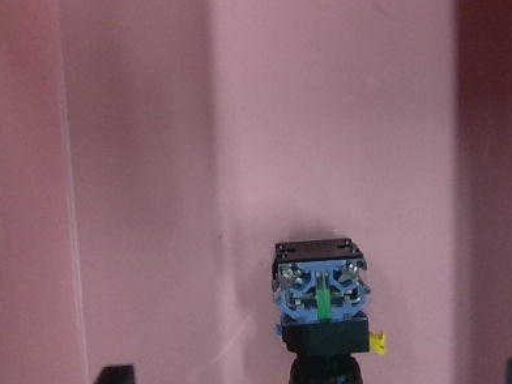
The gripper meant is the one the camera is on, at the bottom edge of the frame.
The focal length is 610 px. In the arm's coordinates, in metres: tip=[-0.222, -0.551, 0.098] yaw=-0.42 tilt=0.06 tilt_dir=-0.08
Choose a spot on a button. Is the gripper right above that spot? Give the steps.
Button: pixel (324, 350)
Going straight down, the gripper lands at: (295, 298)
Offset right in the picture ≈ 0.011 m
Offset up in the picture ≈ -0.019 m
Picture right, in the arm's axes = (cos(yaw), sin(yaw)) = (cos(-0.42), sin(-0.42)) = (0.913, -0.408)
Picture up, in the arm's axes = (-sin(yaw), cos(yaw)) = (0.408, 0.913)
Move = offset right * picture right + offset up * picture up = 0.011 * (0.913, -0.408) + (-0.019) * (0.408, 0.913) = (0.002, -0.022) m
Goal = tip + move = (-0.222, -0.551) + (0.002, -0.022) = (-0.220, -0.573) m
Distance to move = sqrt(0.002^2 + (-0.022)^2) = 0.022 m
Lined up (within 0.02 m)? 0.022 >= 0.02, so no
